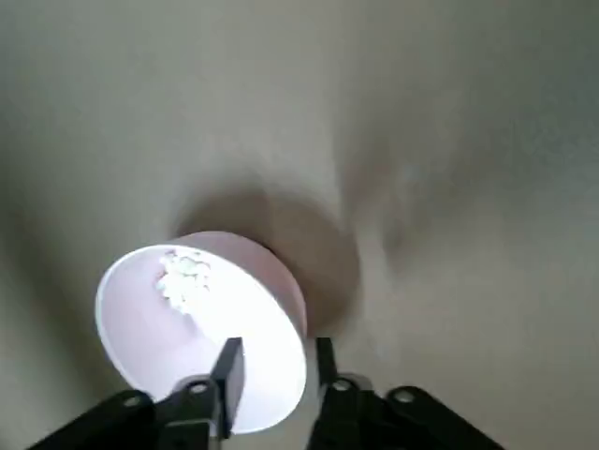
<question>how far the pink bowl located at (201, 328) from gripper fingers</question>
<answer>9.1 centimeters</answer>
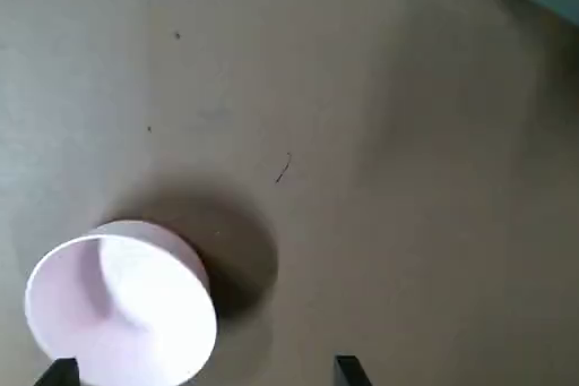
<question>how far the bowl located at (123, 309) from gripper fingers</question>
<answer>18.4 centimeters</answer>
